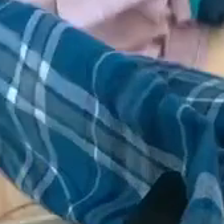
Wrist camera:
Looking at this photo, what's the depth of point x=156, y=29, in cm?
Approximately 37.5 cm.
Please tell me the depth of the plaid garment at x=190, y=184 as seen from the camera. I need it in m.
Approximately 0.091 m.
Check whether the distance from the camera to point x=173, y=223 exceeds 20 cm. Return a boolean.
False
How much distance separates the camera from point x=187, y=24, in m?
Approximately 0.404 m.
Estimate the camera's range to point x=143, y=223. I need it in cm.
Approximately 7.4 cm.
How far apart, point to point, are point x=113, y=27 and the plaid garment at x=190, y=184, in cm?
Approximately 28.0 cm.
